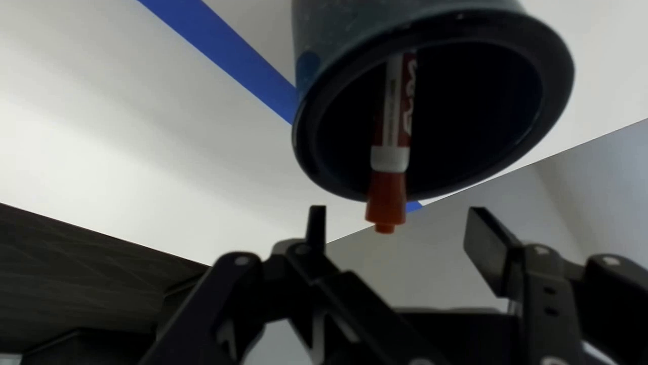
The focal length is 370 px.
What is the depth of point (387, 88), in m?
0.156
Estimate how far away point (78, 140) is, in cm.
24.8
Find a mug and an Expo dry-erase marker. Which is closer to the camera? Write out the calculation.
Mug: at (350, 30), depth ≈ 11.9 cm
Expo dry-erase marker: at (392, 126), depth ≈ 15.7 cm
Comparison: 11.9 < 15.7
Answer: mug
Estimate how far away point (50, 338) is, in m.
2.966
